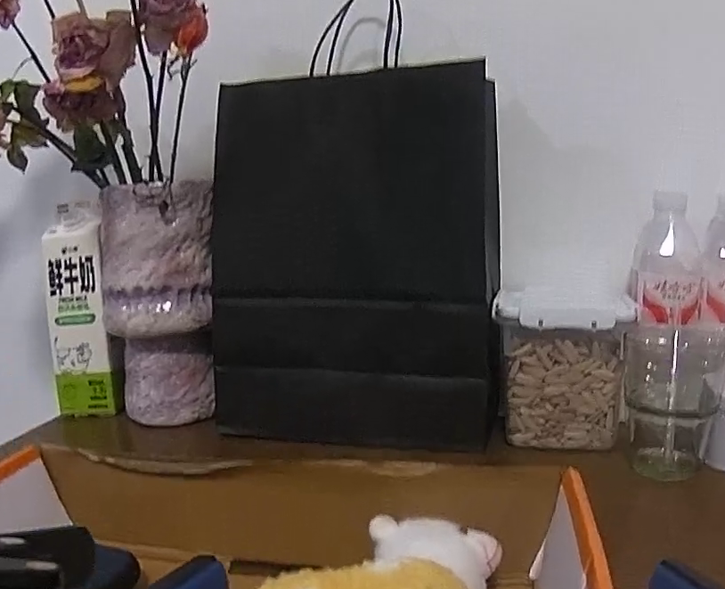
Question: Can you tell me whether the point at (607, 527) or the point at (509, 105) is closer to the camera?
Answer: point at (607, 527)

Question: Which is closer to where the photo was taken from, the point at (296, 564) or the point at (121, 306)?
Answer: point at (296, 564)

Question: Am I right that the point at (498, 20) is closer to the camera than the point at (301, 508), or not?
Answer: No

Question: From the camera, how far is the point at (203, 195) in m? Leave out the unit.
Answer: 0.634

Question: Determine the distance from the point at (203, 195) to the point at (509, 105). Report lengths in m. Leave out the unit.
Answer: 0.307

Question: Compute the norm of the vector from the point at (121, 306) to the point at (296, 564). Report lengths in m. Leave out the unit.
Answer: 0.360

